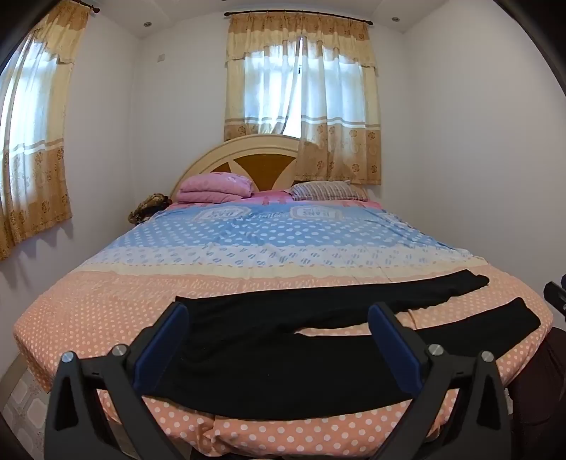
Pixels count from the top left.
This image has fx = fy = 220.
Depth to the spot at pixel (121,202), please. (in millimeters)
1777

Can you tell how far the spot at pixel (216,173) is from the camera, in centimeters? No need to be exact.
165

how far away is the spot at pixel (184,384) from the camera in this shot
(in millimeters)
258

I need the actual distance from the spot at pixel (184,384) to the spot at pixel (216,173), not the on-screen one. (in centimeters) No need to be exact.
163

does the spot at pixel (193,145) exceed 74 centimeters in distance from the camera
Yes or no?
Yes

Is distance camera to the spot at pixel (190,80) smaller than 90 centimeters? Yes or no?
No

